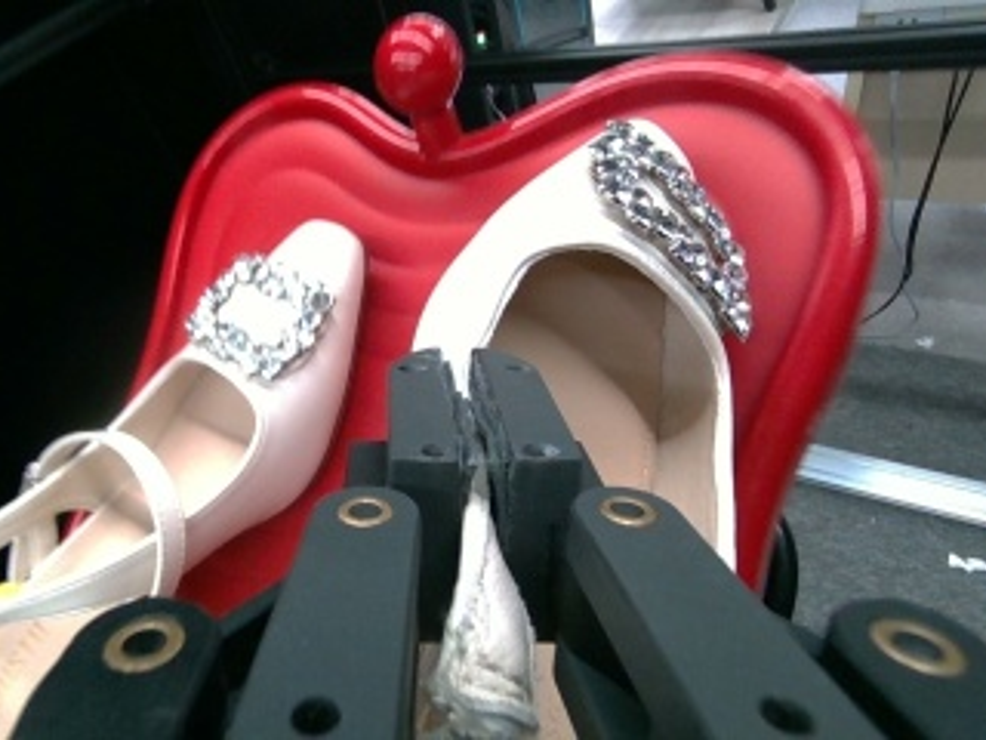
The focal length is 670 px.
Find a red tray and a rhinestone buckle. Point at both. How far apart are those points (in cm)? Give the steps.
Red tray: at (309, 155), depth ≈ 30.1 cm
Rhinestone buckle: at (257, 322), depth ≈ 23.7 cm
Difference in the image plane ≈ 8.0 cm
Depth difference = 30.1 - 23.7 = 6.4 cm
Total distance = sqrt(difference in the image plane^2 + depth difference^2) = sqrt(8.0^2 + 6.4^2) = 10.2 cm
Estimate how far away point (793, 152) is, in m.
0.196
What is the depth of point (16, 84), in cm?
100.9
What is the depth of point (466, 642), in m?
0.080
